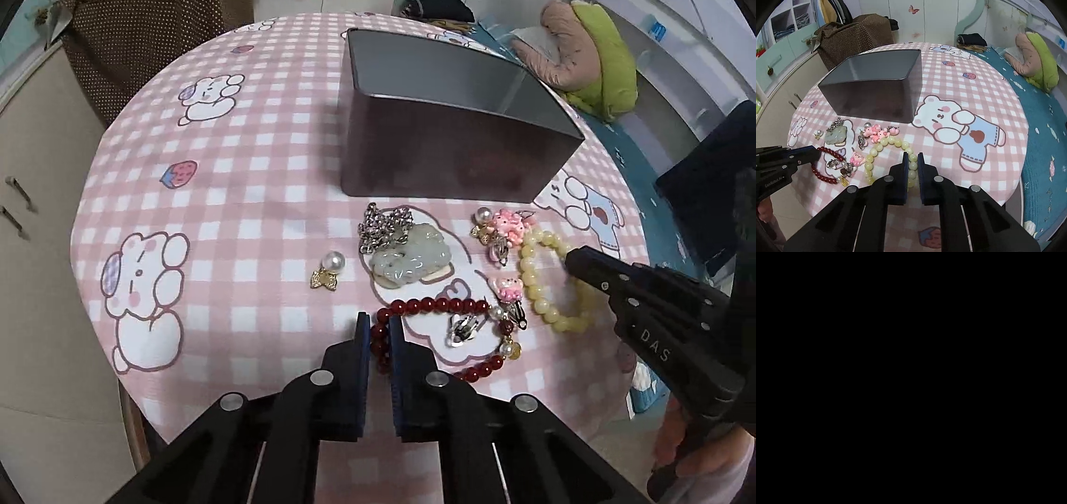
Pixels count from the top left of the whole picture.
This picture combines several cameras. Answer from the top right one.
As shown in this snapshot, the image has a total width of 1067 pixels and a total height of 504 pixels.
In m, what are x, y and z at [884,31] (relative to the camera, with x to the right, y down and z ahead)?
(-0.232, -0.808, 0.769)

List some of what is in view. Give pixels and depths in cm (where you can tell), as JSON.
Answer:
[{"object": "teal-sheeted bed", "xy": [1043, 119]}, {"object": "pink checked cloth", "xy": [979, 63], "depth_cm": 26.0}]

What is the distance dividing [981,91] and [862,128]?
0.213 m

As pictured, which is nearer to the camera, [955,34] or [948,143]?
[948,143]

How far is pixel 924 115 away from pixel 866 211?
0.139 metres

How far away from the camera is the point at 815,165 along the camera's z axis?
0.131m

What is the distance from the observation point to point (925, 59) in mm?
278

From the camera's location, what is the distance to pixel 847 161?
0.135 metres

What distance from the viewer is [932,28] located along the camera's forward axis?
1.072 m

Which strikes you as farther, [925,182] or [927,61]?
[927,61]

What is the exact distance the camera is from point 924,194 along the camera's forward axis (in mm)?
69

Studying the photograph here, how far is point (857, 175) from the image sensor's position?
12.4 centimetres

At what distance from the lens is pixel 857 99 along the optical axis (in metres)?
0.141

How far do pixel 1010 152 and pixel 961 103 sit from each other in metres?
0.107

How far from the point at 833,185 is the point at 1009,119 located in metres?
0.275

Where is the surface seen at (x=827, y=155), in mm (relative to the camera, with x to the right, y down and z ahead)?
(-124, 44, 141)

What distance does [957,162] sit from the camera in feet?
0.404

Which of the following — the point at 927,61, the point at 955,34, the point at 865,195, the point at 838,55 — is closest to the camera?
the point at 865,195
